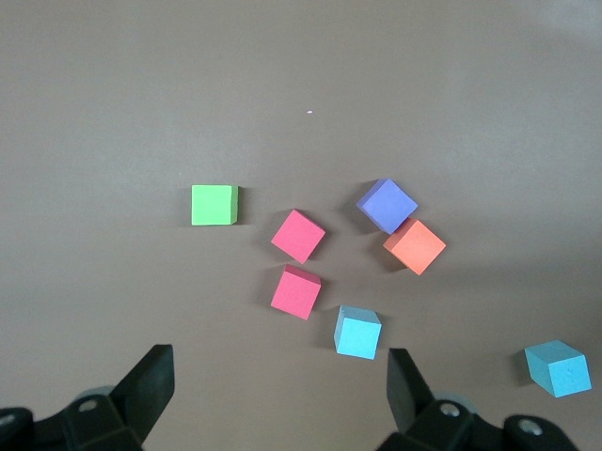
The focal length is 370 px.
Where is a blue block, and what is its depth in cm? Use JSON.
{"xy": [557, 365], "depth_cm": 57.3}
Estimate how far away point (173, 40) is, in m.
0.574
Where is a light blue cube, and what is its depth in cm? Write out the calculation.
Position in the image: (358, 324)
Edges: (352, 355), (362, 308)
Apparent span = sqrt((362 - 352)**2 + (355 - 308)**2) = 48 px
Real span ~ 7.9 cm
Depth = focal length * real span / apparent span = 370 * 7.9 / 48 = 60.9 cm
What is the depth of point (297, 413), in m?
0.641
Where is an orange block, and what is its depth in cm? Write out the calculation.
Position in the image: (412, 243)
Edges: (397, 229), (432, 261)
Apparent span = sqrt((432 - 397)**2 + (261 - 229)**2) = 47 px
Real span ~ 7.1 cm
Depth = focal length * real span / apparent span = 370 * 7.1 / 47 = 55.9 cm
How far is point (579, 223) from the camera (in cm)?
61.0
